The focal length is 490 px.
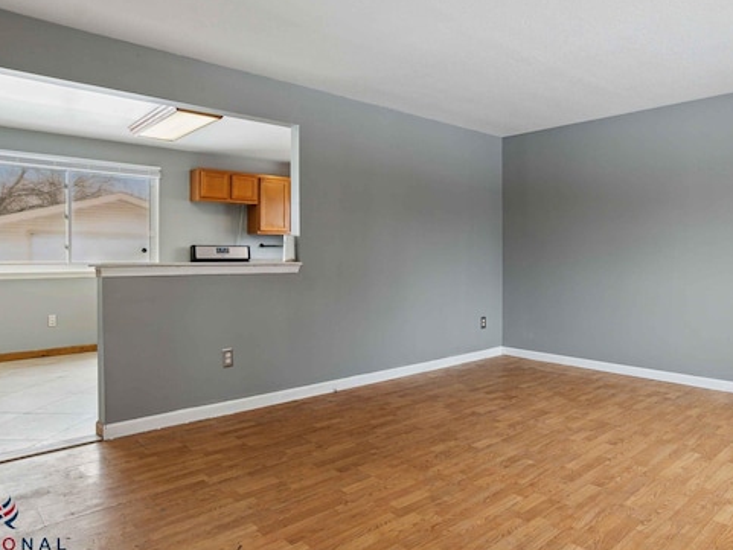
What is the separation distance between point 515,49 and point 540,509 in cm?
264

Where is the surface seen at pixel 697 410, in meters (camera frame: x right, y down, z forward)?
(2.39, 0.98, 3.39)

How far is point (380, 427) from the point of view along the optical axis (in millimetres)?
3282

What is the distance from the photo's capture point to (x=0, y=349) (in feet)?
18.4

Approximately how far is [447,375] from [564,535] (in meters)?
2.69

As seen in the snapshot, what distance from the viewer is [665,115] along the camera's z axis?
4113 mm

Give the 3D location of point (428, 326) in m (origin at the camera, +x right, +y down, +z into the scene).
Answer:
(0.63, 0.51, 4.85)

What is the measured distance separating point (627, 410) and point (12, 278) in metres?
6.11

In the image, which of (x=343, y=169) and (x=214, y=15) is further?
(x=343, y=169)

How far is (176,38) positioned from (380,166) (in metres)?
1.92

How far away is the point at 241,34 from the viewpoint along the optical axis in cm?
296

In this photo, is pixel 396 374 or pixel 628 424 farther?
pixel 396 374

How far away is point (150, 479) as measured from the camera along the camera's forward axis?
2628 mm

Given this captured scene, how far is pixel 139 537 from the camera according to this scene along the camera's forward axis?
2.09 metres

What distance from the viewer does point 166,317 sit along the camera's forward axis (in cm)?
343

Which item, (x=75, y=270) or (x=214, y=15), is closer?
(x=214, y=15)

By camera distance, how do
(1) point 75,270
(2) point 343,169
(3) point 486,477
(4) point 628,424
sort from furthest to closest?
(1) point 75,270, (2) point 343,169, (4) point 628,424, (3) point 486,477

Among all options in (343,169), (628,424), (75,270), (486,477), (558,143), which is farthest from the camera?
(75,270)

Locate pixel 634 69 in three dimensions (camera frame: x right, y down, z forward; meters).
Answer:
(1.91, -1.47, 3.29)

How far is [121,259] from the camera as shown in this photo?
627cm

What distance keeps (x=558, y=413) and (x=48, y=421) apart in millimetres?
3506

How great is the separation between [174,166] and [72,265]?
1.63m

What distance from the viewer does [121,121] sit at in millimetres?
5073
